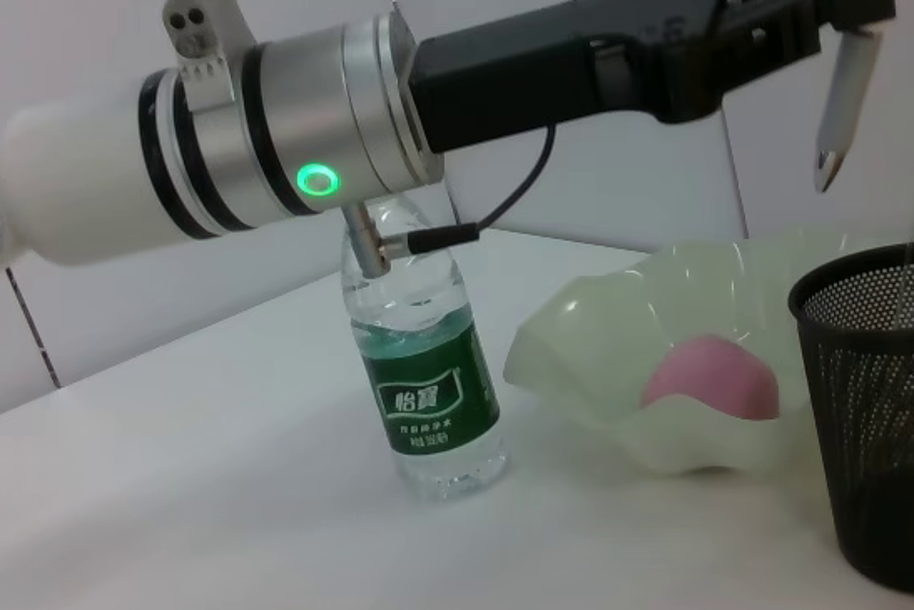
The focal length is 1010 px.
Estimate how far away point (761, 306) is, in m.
0.57
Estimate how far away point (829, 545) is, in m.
0.40
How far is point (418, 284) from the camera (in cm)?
47.7
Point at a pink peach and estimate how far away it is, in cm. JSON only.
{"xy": [712, 373], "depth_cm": 45.8}
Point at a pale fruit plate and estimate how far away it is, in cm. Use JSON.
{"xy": [604, 350], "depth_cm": 57.1}
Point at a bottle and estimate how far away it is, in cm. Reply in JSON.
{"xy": [425, 391], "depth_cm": 48.5}
